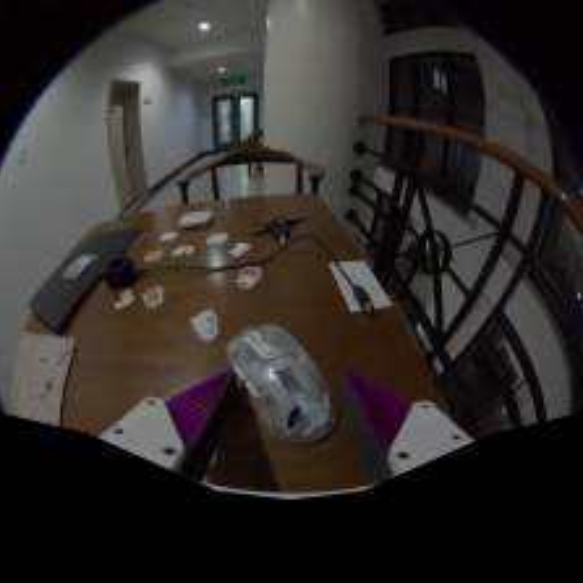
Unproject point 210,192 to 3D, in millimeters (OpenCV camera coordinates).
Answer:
(-1182, -1453, 2977)

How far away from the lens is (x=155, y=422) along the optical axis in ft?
0.256

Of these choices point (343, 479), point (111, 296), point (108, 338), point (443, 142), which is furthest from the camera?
point (443, 142)

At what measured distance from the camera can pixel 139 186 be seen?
2.774 meters

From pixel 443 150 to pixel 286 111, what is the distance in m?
3.978

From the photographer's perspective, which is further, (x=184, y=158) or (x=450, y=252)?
(x=184, y=158)

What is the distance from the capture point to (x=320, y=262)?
1.146 ft

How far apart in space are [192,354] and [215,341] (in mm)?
30

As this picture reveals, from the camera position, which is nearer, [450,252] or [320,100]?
[450,252]

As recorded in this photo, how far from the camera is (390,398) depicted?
0.371 ft

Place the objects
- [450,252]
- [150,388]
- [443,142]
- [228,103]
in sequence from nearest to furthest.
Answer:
[150,388] → [450,252] → [443,142] → [228,103]

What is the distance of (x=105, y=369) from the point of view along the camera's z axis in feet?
0.614

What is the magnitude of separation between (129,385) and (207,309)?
0.447 feet

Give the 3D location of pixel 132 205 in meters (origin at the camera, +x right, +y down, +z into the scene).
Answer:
(-2.546, -1.381, 2.789)

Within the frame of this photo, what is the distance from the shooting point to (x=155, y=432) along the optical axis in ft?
0.232

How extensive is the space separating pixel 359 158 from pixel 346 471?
151.6 centimetres

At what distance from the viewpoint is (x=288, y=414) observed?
160mm

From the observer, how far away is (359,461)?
14.4cm

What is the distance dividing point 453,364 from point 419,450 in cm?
77.3

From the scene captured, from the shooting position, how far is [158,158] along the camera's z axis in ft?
10.152

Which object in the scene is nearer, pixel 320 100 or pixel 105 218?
pixel 320 100

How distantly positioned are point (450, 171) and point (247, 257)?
4753mm

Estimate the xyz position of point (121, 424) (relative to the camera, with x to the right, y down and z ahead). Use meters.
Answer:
(-0.077, 0.061, 0.067)
